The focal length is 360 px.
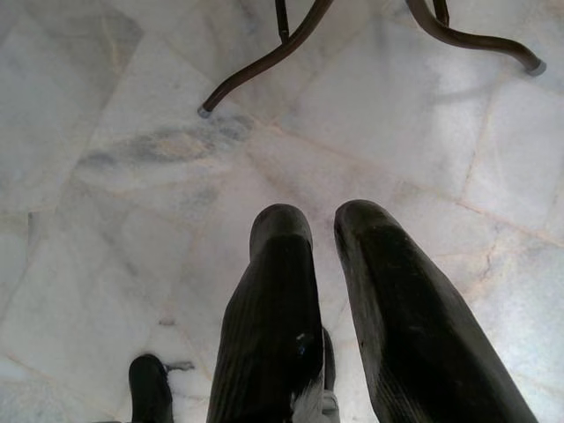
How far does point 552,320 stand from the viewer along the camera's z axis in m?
0.585

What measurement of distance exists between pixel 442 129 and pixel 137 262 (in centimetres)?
64.0

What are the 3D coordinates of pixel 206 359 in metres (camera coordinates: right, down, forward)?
(-0.138, 0.276, 0.653)

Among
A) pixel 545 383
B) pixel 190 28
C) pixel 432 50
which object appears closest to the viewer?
pixel 545 383

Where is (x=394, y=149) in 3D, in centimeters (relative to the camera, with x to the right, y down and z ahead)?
(21.2, -11.3, 66.3)

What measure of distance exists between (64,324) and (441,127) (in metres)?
0.825

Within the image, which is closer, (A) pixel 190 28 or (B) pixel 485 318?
(B) pixel 485 318

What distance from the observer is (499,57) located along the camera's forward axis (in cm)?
65.7

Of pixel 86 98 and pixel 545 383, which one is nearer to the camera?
pixel 545 383

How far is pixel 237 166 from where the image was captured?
699 millimetres

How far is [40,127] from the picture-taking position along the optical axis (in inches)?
31.97

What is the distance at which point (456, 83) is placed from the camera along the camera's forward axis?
66.3cm

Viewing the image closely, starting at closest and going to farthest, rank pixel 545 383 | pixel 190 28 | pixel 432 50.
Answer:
pixel 545 383, pixel 432 50, pixel 190 28

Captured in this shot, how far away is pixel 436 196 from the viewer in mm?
639

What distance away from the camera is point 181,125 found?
729mm

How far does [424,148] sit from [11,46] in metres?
1.006

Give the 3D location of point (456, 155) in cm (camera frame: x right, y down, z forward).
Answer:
(32.0, -9.9, 64.4)

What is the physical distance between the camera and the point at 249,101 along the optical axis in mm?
714

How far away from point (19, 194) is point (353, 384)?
2.598ft

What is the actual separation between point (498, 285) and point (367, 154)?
0.321 metres

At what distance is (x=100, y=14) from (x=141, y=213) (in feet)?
1.711

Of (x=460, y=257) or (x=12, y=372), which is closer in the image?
(x=460, y=257)

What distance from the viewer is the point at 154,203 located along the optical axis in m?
0.711
